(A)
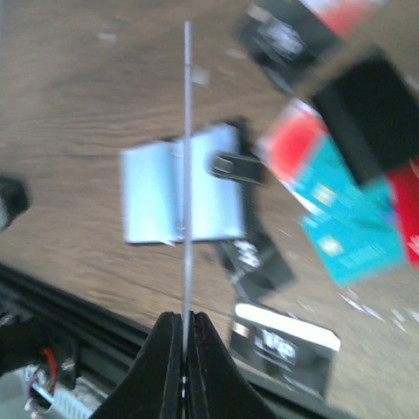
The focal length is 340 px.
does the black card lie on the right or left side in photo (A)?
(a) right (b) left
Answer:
a
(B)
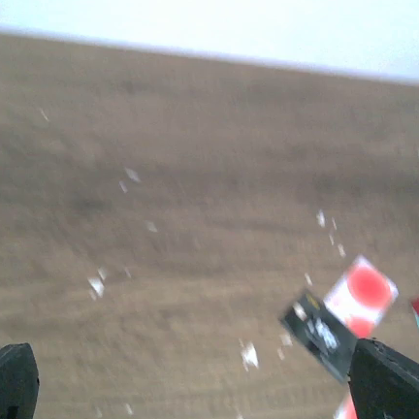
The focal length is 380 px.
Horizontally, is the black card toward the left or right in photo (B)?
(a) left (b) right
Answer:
b
